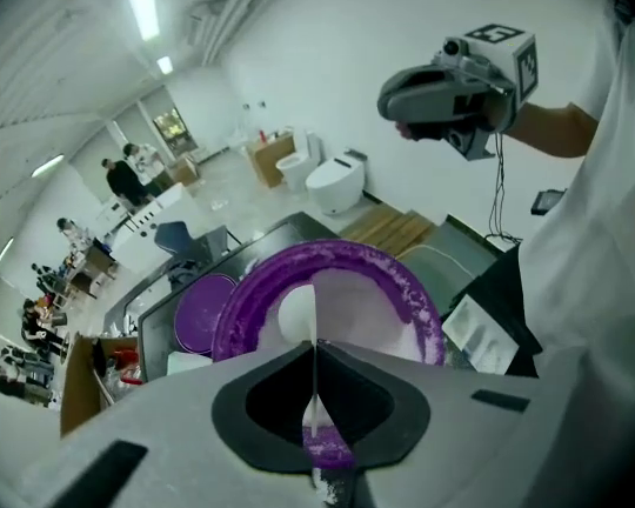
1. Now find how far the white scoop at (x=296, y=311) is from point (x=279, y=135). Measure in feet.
9.8
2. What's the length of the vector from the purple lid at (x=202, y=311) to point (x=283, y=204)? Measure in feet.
7.4
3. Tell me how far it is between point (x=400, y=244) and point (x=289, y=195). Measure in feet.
5.6
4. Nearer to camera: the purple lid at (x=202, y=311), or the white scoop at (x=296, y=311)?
white scoop
